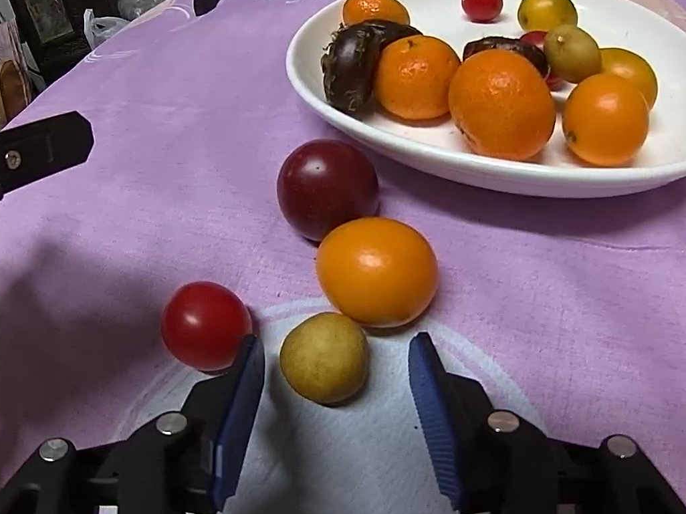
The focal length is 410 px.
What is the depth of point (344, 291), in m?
0.119
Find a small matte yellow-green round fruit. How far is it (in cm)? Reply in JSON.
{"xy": [324, 356], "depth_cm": 10.9}
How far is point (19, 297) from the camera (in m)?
0.180
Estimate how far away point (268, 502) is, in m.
0.104
